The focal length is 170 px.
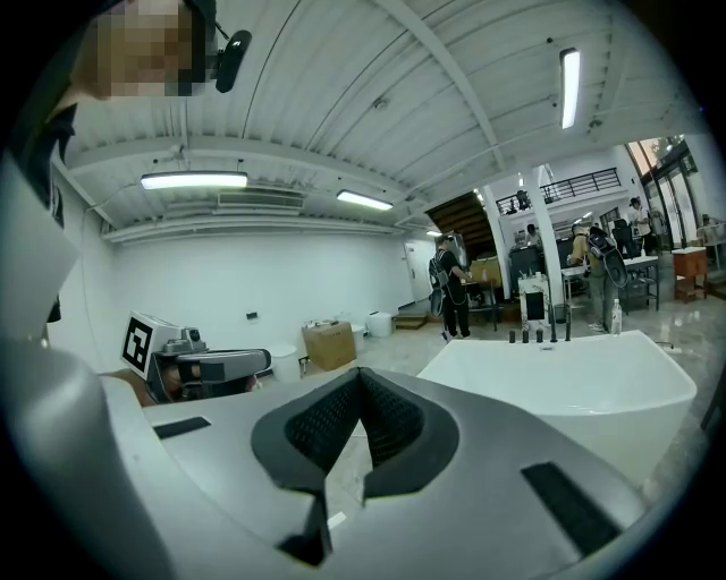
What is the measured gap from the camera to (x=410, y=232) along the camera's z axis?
5315 mm

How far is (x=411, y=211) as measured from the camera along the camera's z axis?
12.811 ft

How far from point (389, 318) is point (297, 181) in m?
3.105

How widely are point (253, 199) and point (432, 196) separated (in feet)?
11.350

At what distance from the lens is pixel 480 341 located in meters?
1.195

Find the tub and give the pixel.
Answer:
(566, 378)

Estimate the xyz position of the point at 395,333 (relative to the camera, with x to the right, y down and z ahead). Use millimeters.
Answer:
(685, 1027, 3674)

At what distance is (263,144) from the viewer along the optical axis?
143.2cm

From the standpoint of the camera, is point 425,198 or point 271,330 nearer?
point 271,330

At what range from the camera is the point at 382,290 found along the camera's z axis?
171.54 inches

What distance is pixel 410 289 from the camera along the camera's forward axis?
5074 mm

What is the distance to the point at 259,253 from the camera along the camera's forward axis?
2680 mm

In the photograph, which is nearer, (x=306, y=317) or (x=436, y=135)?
(x=436, y=135)

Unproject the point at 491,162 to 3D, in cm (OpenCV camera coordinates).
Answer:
(227.5, -223.0, 222.8)

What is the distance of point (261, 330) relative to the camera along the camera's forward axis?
8.394 feet

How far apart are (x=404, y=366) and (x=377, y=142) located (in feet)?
9.938

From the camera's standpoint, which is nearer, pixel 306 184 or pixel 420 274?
pixel 306 184

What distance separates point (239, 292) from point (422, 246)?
18.096ft
